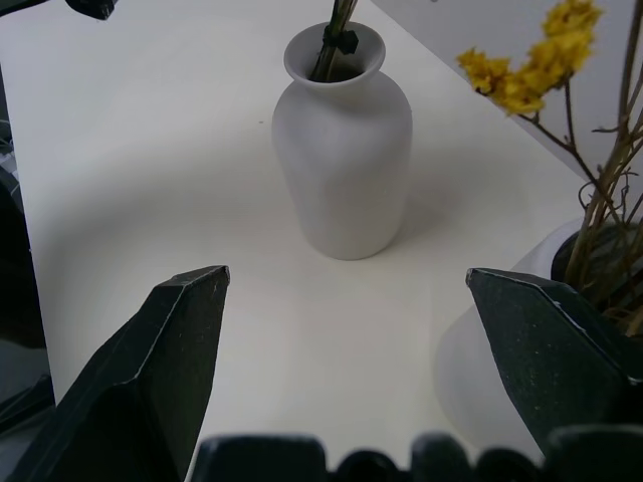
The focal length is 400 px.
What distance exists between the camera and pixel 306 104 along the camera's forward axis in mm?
199

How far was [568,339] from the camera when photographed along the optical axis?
2.66 inches

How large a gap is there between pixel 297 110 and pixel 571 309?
16.6cm

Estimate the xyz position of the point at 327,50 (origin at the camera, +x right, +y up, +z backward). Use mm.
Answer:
(4, 93, -193)

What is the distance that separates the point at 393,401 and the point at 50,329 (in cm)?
24.1

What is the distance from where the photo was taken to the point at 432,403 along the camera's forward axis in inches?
9.07

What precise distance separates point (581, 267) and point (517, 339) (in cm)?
7.6

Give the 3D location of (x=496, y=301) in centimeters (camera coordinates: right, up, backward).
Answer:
(4.1, -1.4, -8.9)

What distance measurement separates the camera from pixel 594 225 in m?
0.133

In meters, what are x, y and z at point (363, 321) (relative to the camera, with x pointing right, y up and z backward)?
(0.030, -0.054, -0.261)

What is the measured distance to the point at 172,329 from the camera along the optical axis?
6.7 cm

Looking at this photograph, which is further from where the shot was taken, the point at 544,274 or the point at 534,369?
the point at 544,274

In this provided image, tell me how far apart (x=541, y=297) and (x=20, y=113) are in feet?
1.628

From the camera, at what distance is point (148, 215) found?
1.047ft

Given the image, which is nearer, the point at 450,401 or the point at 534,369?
the point at 534,369

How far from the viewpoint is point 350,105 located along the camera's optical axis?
19.1cm

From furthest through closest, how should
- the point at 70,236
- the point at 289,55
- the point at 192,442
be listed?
the point at 70,236
the point at 289,55
the point at 192,442

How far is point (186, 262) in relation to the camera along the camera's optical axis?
29.3cm

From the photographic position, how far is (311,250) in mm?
291

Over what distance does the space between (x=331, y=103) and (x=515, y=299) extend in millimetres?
140

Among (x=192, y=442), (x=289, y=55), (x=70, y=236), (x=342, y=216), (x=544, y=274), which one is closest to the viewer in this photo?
(x=192, y=442)

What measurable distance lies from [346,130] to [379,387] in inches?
5.97

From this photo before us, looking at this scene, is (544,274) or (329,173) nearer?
(544,274)
